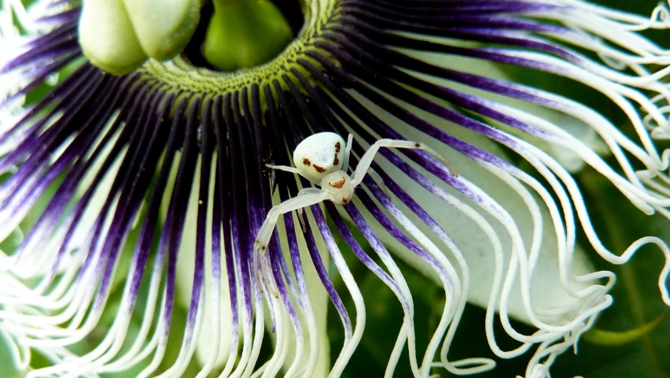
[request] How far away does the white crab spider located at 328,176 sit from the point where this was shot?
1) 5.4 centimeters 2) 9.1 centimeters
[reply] 2
